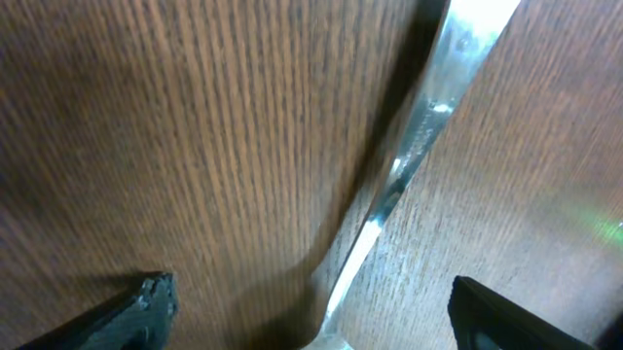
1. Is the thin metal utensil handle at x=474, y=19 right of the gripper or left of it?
right
